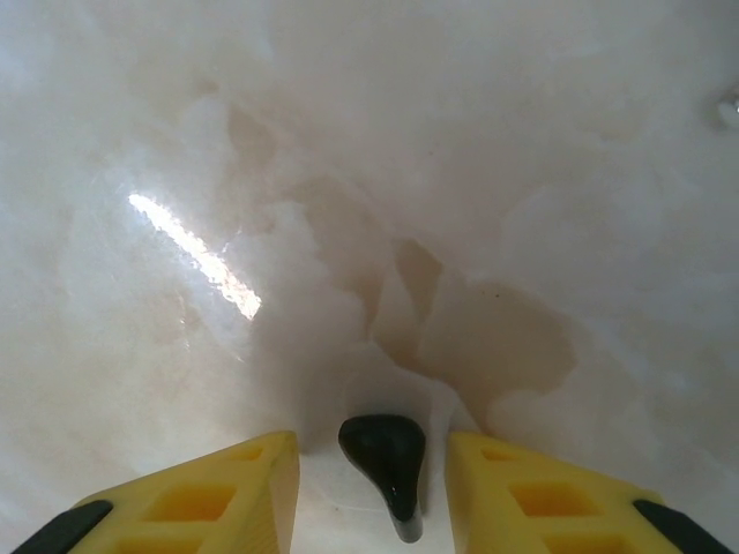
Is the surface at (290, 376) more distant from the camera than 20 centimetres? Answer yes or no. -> no
